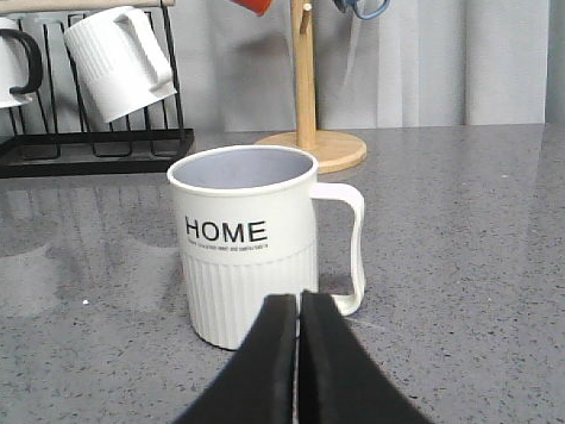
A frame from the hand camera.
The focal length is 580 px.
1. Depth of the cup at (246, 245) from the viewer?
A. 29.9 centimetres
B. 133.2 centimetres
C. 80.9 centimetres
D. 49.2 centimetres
A.
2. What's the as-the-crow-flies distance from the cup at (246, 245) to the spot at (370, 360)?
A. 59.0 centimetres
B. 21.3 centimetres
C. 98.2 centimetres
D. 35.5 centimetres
B.
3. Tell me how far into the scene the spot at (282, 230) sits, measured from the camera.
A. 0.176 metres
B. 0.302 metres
B.
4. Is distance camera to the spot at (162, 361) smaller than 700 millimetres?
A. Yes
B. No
A.
